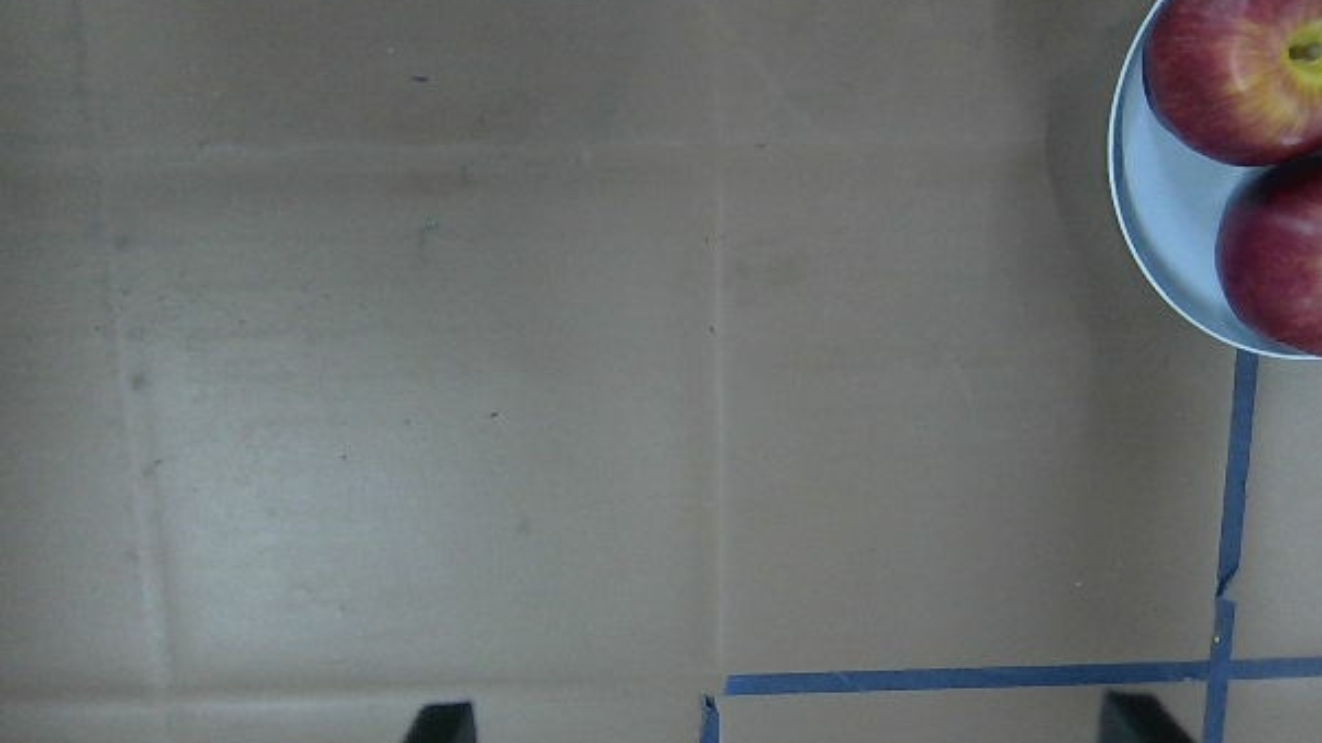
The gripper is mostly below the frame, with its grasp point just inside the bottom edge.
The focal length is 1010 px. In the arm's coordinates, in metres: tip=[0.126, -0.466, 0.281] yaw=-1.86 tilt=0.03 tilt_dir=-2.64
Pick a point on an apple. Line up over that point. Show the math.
Apple: at (1268, 47)
Where the gripper would land: (720, 413)
Error right in the image: about 0.191 m
Error up in the image: about 0.138 m
Image right, in the arm's axes = (cos(yaw), sin(yaw)) = (cos(-1.86), sin(-1.86)) = (-0.285, -0.958)
Image up, in the arm's axes = (-sin(yaw), cos(yaw)) = (0.958, -0.285)
Move = error right * image right + error up * image up = 0.191 * (-0.285, -0.958) + 0.138 * (0.958, -0.285) = (0.078, -0.222) m
New position = tip + move = (0.126, -0.466) + (0.078, -0.222) = (0.204, -0.688) m
Distance to move = sqrt(0.078^2 + (-0.222)^2) = 0.235 m
Lined up before moving (within 0.02 m)? 0.235 >= 0.02, so no
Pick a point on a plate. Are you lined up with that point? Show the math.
Plate: at (1171, 191)
Where the gripper would land: (720, 413)
Error right in the image: about 0.191 m
Error up in the image: about 0.091 m
Image right, in the arm's axes = (cos(yaw), sin(yaw)) = (cos(-1.86), sin(-1.86)) = (-0.285, -0.958)
Image up, in the arm's axes = (-sin(yaw), cos(yaw)) = (0.958, -0.285)
Move = error right * image right + error up * image up = 0.191 * (-0.285, -0.958) + 0.091 * (0.958, -0.285) = (0.033, -0.209) m
New position = tip + move = (0.126, -0.466) + (0.033, -0.209) = (0.159, -0.675) m
Distance to move = sqrt(0.033^2 + (-0.209)^2) = 0.212 m
Lined up (within 0.02 m)? 0.212 >= 0.02, so no
